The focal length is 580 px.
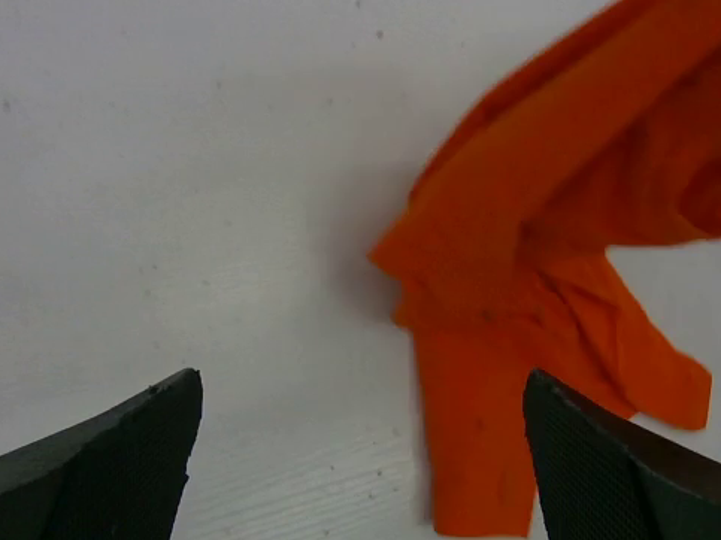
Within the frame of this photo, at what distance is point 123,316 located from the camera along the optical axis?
1.114ft

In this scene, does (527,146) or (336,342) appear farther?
(336,342)

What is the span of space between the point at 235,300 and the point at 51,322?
101mm

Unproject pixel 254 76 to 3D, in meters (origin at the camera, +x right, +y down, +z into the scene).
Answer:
(-0.069, -0.127, 0.395)

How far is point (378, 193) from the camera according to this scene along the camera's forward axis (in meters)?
0.413

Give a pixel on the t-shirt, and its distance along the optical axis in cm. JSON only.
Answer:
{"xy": [572, 275], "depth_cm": 44.4}

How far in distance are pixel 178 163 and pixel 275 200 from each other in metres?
0.063

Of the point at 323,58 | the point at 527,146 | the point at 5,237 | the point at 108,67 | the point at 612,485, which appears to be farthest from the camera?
the point at 323,58

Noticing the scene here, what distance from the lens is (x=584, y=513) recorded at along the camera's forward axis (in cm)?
10.2

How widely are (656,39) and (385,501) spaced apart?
0.302 metres

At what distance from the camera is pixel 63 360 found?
12.77 inches

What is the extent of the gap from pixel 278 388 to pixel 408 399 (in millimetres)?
90

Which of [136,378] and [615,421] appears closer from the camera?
[615,421]

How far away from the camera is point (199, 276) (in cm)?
35.9

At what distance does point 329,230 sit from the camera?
395 mm

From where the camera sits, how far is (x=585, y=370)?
0.447 m

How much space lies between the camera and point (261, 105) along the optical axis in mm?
393

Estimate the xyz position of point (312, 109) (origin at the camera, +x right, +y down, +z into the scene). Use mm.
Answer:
(-32, -109, 406)
